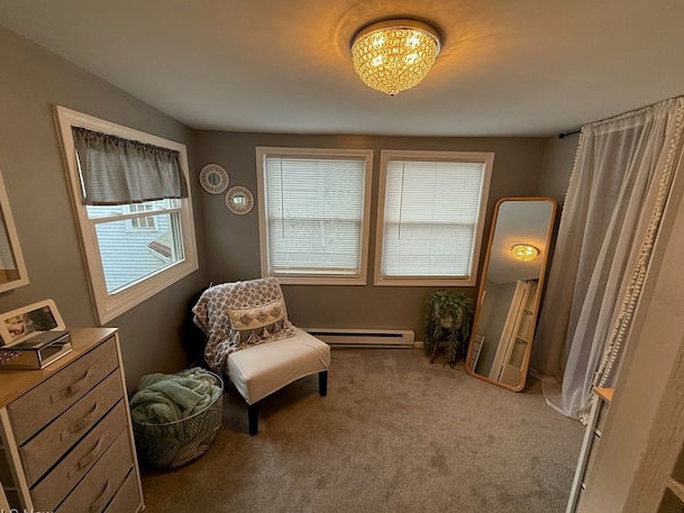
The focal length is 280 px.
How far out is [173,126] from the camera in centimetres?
226

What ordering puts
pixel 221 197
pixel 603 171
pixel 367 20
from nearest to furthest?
1. pixel 367 20
2. pixel 603 171
3. pixel 221 197

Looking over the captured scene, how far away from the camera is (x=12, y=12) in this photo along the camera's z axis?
3.21ft

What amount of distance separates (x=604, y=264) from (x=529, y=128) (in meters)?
1.21

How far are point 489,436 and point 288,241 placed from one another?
7.72 feet

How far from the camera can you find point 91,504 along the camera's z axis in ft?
3.64

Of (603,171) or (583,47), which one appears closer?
(583,47)

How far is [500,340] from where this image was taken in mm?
2567

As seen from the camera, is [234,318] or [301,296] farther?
[301,296]

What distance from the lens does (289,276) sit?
297cm

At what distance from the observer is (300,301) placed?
9.90 feet

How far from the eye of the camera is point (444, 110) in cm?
189

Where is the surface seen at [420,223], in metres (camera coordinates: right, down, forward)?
(0.82, -0.33, 2.89)

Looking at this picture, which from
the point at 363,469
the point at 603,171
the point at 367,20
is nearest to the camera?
the point at 367,20

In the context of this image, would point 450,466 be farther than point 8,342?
Yes

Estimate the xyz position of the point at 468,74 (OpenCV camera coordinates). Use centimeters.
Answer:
(61, -87, 135)

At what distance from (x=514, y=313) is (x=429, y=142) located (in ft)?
5.89

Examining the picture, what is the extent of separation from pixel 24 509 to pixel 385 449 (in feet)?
5.45

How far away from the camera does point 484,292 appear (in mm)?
2717

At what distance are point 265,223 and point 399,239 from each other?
139 cm

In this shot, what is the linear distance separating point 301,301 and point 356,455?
157cm

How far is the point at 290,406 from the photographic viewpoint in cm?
216

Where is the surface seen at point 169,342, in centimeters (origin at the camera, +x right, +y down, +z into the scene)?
(-135, 68, 218)
